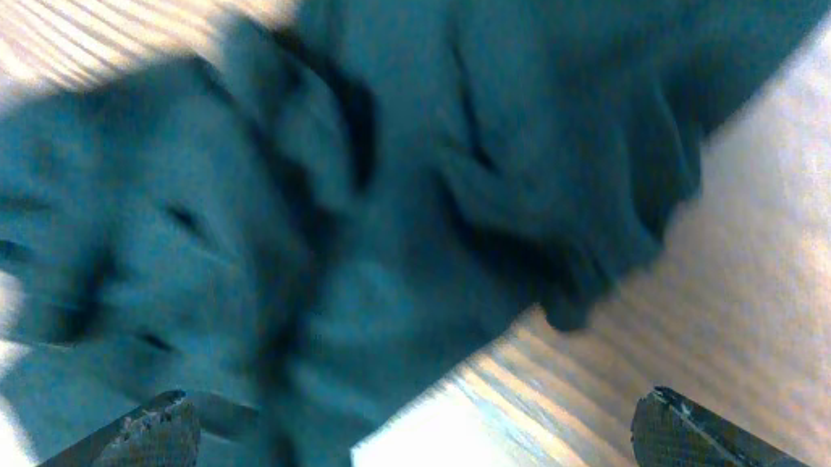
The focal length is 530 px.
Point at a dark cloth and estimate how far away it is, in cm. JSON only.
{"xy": [278, 220], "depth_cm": 18.5}
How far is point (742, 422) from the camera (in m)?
0.21
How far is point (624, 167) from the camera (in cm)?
20.6
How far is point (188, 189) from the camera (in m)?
0.18
